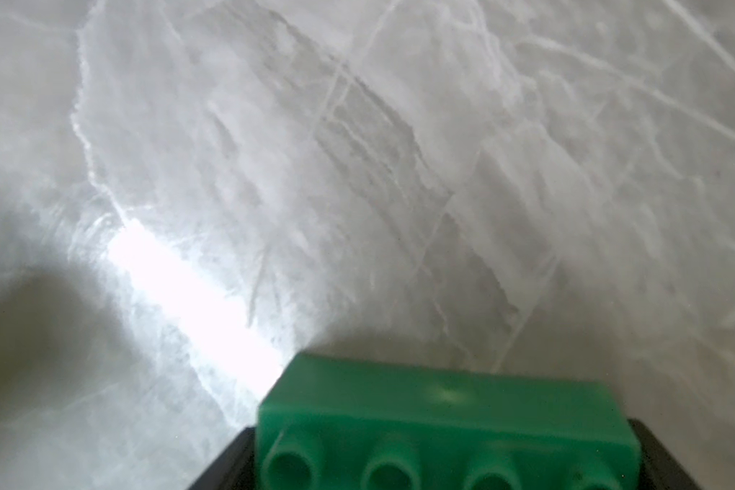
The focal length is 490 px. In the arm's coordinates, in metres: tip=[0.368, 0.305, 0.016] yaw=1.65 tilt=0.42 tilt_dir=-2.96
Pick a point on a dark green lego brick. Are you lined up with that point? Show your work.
Dark green lego brick: at (444, 486)
Going straight down, the gripper lands at: (432, 455)
Offset right in the picture ≈ 0.002 m
Offset up in the picture ≈ 0.005 m (as if seen from straight overhead; perspective puts the point's pixel below the landing spot)
Picture right, in the arm's axes = (cos(yaw), sin(yaw)) = (cos(1.65), sin(1.65)) = (-0.079, 0.997)
Picture up, in the arm's axes = (-sin(yaw), cos(yaw)) = (-0.997, -0.079)
Move = offset right · picture right + offset up · picture up = 0.002 · (-0.079, 0.997) + 0.005 · (-0.997, -0.079) = (-0.005, 0.002) m
Goal = tip + move = (0.368, 0.305) + (-0.005, 0.002) = (0.363, 0.307) m
Length of the move = √((-0.005)² + 0.002²) = 0.005 m
Lined up (within 0.02 m)? 0.005 < 0.02, so yes
